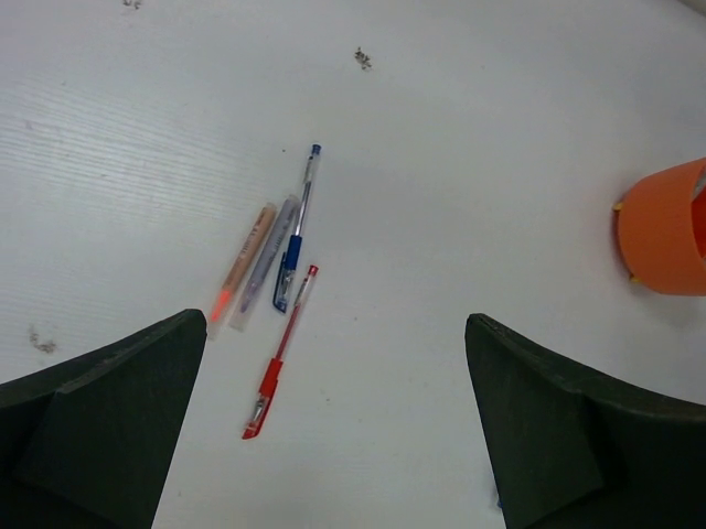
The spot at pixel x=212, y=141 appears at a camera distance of 35 cm.
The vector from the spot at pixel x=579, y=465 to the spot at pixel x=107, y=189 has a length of 34 cm.
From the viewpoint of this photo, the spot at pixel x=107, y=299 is 31 cm away.
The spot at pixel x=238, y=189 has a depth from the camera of 35 cm.
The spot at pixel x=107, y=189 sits 32 cm from the camera.
